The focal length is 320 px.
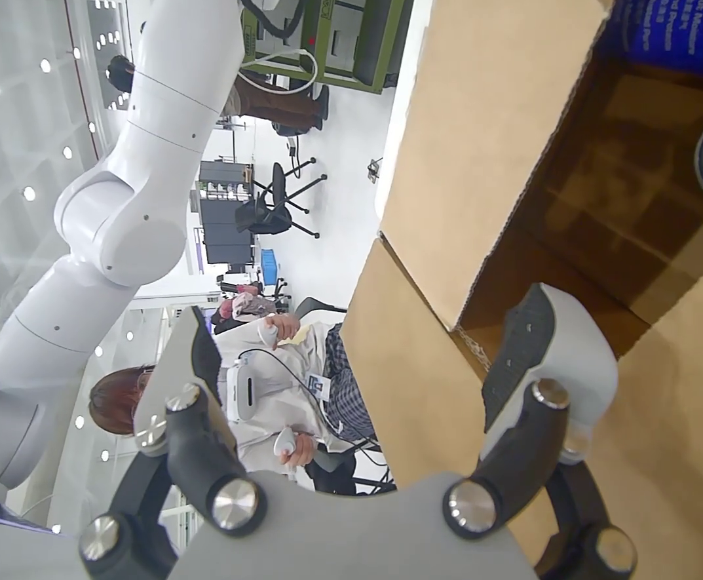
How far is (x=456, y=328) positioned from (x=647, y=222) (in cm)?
16.4

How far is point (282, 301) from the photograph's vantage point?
418.1 centimetres

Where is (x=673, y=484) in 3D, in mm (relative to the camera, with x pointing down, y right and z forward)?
(59, 98, 82)

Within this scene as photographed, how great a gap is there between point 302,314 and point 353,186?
129.3 cm

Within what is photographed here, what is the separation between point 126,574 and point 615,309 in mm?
294

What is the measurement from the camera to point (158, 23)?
0.277m

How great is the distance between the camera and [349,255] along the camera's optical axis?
230.1 centimetres

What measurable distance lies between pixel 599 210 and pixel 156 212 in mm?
426

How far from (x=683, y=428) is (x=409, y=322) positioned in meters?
0.148

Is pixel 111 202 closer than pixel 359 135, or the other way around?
pixel 111 202

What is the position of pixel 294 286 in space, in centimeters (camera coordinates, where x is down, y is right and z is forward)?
(-3.0, -74.2, 389.6)

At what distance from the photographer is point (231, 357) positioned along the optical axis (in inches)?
38.75

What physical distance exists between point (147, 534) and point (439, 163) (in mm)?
184

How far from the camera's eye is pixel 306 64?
1266 millimetres

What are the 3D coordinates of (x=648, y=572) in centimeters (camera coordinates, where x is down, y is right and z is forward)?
(9.4, 9.9, 8.6)

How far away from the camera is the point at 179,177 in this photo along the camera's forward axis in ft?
1.151

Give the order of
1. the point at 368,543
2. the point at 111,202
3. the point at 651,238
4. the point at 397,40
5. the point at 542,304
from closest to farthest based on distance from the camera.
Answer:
the point at 368,543, the point at 542,304, the point at 651,238, the point at 111,202, the point at 397,40

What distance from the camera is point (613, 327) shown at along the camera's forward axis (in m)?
0.204

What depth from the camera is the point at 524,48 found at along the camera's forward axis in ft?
0.365

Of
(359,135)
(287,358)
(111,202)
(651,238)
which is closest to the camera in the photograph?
(651,238)

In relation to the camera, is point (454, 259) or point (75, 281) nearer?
point (454, 259)

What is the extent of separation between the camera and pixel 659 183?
19.1 centimetres

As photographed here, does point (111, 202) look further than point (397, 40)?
No
